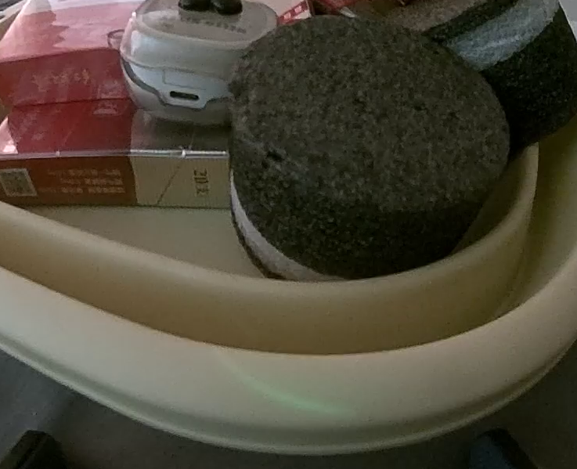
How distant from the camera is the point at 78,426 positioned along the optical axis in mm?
114

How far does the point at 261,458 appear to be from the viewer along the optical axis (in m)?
0.112

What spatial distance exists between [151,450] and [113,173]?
7.5 centimetres

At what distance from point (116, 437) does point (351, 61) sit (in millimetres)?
109

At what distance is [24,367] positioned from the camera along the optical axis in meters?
0.125

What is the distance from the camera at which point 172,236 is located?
13.2 cm

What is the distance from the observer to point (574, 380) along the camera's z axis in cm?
13.0

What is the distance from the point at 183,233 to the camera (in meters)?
0.132

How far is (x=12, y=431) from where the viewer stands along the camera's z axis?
0.110 meters

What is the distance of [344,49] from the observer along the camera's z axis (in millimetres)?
109

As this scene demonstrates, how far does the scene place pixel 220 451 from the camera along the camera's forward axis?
11.3 centimetres

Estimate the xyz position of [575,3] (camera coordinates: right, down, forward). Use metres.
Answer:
(1.254, -1.062, 1.712)

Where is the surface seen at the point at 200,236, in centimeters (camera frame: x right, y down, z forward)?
(-2.4, 0.0, 13.2)

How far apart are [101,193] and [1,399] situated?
0.066 metres

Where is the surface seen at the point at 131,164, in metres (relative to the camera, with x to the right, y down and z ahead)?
(-0.041, -0.020, 0.126)
